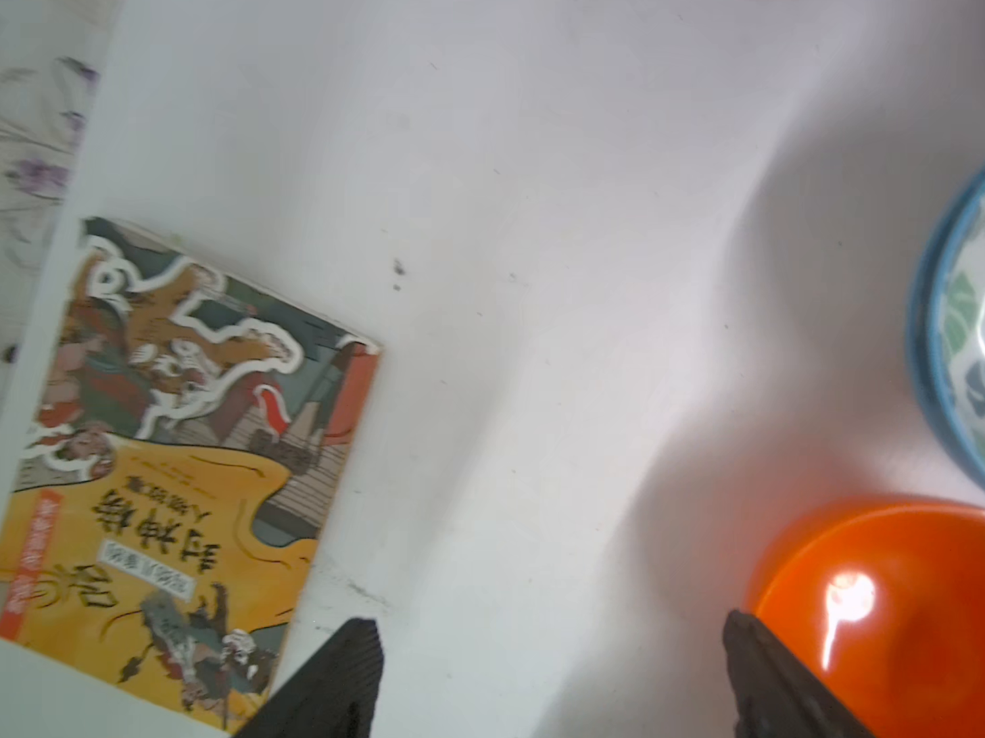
> Tell me the gap between the fingertips and the orange bowl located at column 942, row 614. Round it. Don't use digits.
seventeen centimetres
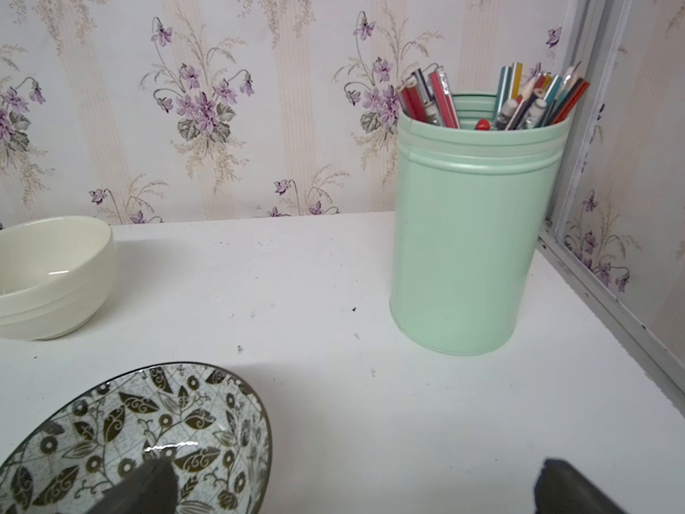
> Tell me the gap between the fingertips and the pencil cup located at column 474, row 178. Round it. Don't use digits.
seventeen centimetres
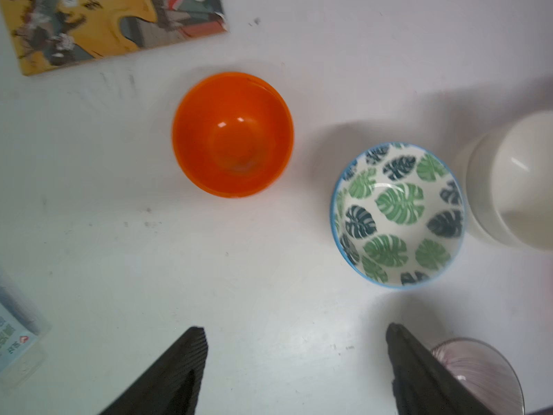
> Tell me the gap between the fingertips and the orange bowl located at column 233, row 120. Round it. Don't use digits.
twenty-two centimetres
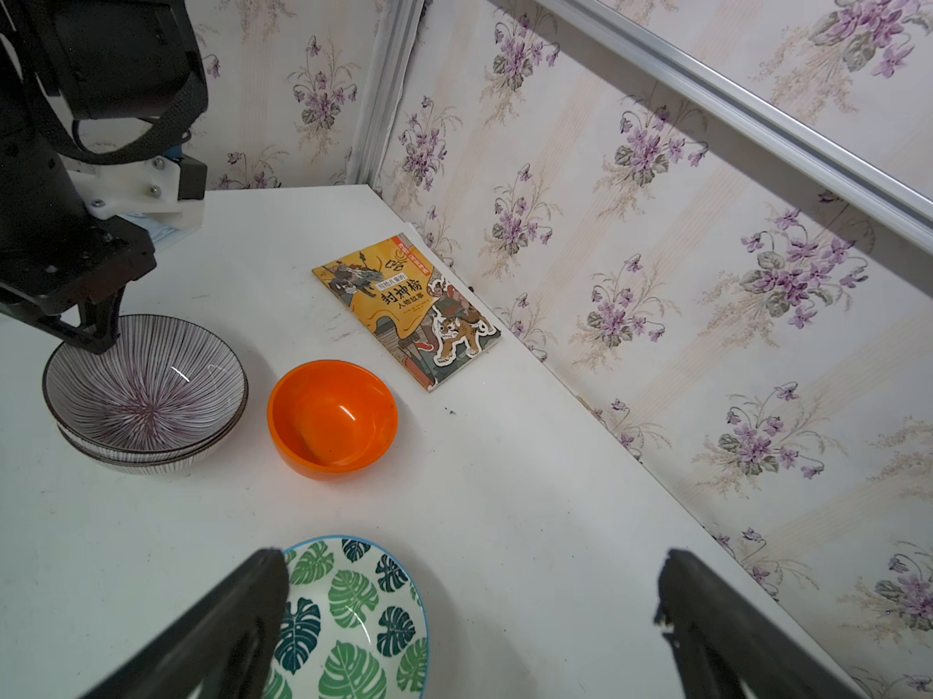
> Tell me the gap between the fingertips and the orange bowl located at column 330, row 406. Round it. Don't use digits.
thirty-three centimetres
